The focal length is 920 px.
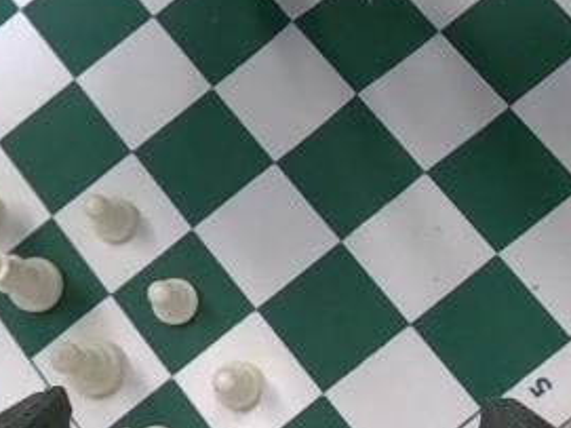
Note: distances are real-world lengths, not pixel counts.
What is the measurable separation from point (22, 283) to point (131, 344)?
43 millimetres

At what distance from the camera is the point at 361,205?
31.6 centimetres

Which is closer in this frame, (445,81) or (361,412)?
(361,412)

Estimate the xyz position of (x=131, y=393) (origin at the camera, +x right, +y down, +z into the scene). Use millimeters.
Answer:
(-53, 62, 312)

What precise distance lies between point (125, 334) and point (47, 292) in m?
0.031

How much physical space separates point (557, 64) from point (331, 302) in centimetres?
11.3

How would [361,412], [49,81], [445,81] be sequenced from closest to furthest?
[361,412], [445,81], [49,81]

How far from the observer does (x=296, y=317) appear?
0.310 m

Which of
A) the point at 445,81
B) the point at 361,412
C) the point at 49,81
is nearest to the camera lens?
the point at 361,412

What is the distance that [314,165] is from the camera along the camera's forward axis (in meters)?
0.322

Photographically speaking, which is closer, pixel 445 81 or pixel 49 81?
pixel 445 81

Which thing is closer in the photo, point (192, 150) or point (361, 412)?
point (361, 412)

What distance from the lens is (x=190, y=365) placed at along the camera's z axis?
31.1cm

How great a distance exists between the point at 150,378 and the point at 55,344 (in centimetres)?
3.7

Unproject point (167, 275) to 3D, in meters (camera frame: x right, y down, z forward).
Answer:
(-0.041, 0.022, 0.321)

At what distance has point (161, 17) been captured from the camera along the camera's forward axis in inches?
13.62

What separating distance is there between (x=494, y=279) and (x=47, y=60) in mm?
182

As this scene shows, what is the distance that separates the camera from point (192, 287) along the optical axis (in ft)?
1.031

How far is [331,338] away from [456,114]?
8.8 cm

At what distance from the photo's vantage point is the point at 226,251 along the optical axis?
1.048 feet

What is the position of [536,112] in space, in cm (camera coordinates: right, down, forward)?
(8.6, -3.4, 31.5)

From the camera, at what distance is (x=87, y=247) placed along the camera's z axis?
1.077 feet

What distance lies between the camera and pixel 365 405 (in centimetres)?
29.8
